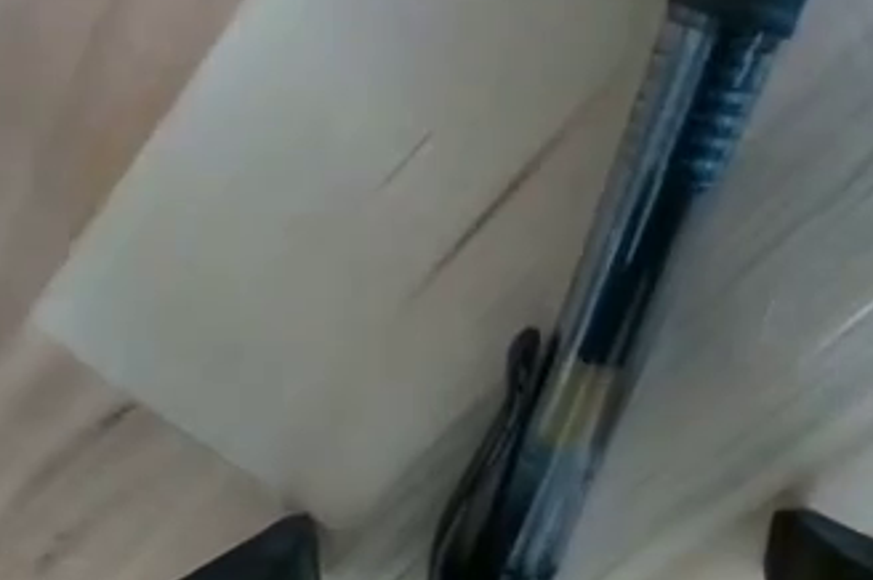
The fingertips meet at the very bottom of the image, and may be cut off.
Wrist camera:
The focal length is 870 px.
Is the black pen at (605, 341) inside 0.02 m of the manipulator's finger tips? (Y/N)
N
